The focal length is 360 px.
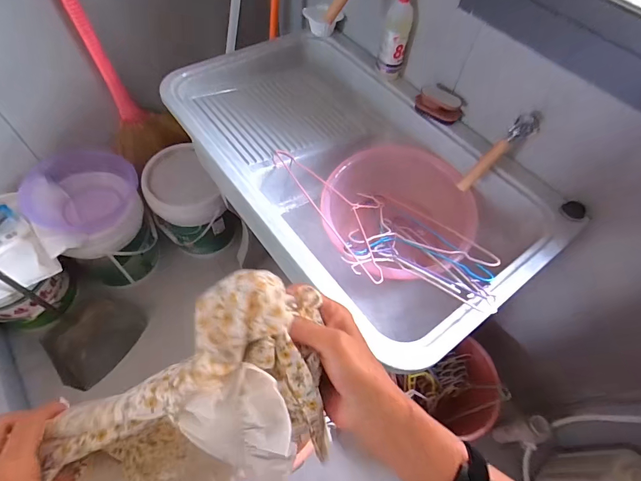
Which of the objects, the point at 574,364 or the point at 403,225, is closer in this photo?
the point at 403,225

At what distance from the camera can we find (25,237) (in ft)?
3.716

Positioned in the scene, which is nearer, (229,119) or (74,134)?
(229,119)

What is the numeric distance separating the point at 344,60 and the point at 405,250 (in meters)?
0.577

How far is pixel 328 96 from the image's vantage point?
104.7cm

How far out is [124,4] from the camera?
1025mm

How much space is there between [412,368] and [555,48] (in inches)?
25.26

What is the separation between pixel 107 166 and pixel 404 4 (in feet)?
3.245

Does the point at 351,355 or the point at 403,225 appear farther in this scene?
the point at 403,225

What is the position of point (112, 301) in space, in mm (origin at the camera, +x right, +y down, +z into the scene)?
(-794, 235, 1381)

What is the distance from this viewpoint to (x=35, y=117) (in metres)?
1.069

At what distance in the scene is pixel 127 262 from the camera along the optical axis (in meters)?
1.352

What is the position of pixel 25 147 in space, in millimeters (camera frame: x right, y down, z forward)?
(-896, -280, 1096)

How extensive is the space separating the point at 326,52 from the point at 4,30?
844mm

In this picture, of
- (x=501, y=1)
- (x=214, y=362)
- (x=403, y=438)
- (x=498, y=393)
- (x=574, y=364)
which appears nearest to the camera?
(x=214, y=362)

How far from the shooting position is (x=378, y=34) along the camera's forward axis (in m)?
0.966

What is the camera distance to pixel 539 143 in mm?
780

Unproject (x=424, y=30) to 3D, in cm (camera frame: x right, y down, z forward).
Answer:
(24.6, -49.6, 85.5)

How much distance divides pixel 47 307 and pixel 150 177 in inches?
21.66

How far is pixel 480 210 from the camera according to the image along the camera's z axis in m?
0.926

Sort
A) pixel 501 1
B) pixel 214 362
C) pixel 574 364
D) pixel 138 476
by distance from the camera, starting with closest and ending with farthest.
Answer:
1. pixel 214 362
2. pixel 138 476
3. pixel 501 1
4. pixel 574 364

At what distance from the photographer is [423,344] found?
1.955ft

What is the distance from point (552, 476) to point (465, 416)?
269 millimetres
